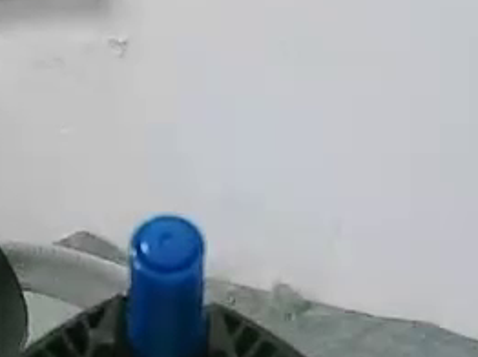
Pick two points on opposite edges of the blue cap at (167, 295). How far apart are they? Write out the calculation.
Actual size ≈ 1.1 cm
Edges: (128, 295), (203, 295)
Size in pixels = 203 − 128 = 75 px
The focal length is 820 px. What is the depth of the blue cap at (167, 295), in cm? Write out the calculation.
Distance from the camera = focal length × actual size ÷ size in pixels = 820 × 1.1 ÷ 75 = 12.0 cm
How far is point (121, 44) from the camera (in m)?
0.651
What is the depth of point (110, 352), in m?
0.116
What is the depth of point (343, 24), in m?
0.503
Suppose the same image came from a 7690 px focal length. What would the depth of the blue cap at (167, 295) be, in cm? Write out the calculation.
Distance from the camera = focal length × actual size ÷ size in pixels = 7690 × 1.1 ÷ 75 = 112.8 cm
